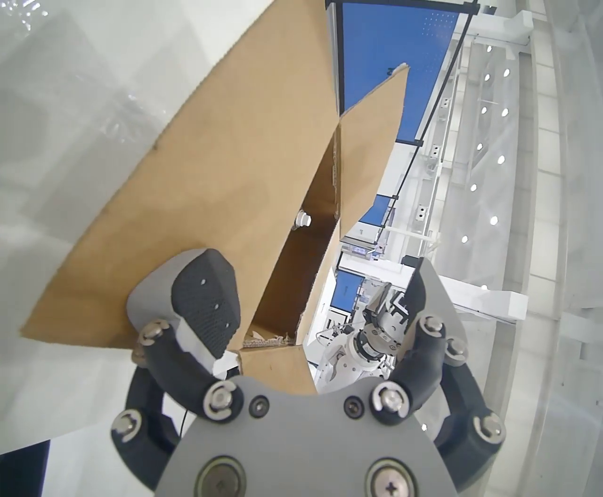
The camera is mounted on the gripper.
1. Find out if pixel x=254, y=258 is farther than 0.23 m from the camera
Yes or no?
No.
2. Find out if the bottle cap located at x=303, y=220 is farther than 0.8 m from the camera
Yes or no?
No.
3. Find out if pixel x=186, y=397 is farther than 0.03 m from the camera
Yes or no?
Yes.
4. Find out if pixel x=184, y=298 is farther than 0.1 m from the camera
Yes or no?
No.
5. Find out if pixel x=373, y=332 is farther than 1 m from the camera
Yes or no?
No.
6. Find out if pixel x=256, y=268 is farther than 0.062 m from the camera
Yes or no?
Yes.
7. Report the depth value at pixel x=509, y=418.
Roughly 3.816 m from the viewpoint.
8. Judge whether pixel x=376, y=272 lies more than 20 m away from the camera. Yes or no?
No.
